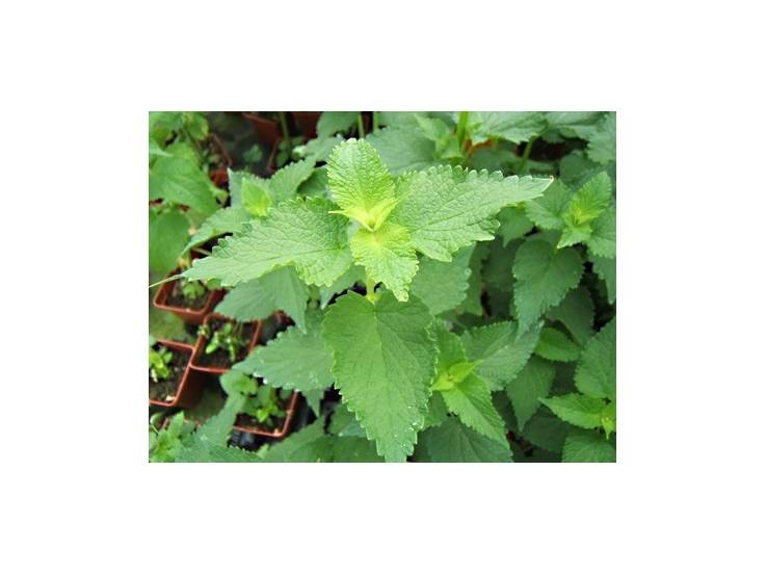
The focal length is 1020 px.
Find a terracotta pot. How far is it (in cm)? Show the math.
Pixel: (205, 340)
Endpoints: (190, 365), (259, 321)
Apparent size = √((259 − 190)² + (365 − 321)²) = 82 px
True size ≈ 9.0 cm
Depth = focal length × true size / apparent size = 1020 × 9.0 / 82 = 112.0 cm
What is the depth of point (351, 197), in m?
0.736
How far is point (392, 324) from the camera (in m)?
0.755
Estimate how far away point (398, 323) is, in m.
0.754
